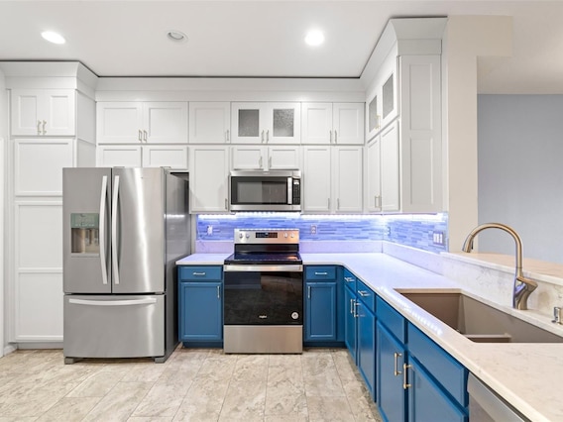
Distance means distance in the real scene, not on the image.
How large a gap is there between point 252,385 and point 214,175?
2.10 metres

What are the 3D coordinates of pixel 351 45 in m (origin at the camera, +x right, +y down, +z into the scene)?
(0.61, -1.45, 2.73)

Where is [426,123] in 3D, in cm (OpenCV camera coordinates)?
(114, -69, 244)

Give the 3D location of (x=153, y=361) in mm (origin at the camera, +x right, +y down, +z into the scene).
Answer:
(-1197, 1402, 2939)

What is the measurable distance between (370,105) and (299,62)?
865mm

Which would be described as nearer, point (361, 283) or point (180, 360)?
point (361, 283)

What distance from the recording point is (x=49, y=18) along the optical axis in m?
2.42

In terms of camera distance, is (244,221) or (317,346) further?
(244,221)

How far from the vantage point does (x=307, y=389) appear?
243 centimetres

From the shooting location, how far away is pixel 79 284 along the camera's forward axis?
2.88 meters

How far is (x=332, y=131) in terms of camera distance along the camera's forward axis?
137 inches

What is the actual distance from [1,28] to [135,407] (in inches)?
124

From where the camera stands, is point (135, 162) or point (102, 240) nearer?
point (102, 240)

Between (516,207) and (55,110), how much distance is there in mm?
5071

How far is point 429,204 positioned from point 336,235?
4.82ft

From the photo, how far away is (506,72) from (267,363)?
368cm

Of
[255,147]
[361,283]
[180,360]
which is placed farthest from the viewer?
[255,147]

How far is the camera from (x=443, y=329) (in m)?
1.26

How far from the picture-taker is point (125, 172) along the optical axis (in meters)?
2.87

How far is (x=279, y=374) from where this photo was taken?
8.75ft

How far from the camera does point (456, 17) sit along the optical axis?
2.35 metres

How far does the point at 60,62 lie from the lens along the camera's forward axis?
123 inches

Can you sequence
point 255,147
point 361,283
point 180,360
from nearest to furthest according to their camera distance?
point 361,283 → point 180,360 → point 255,147
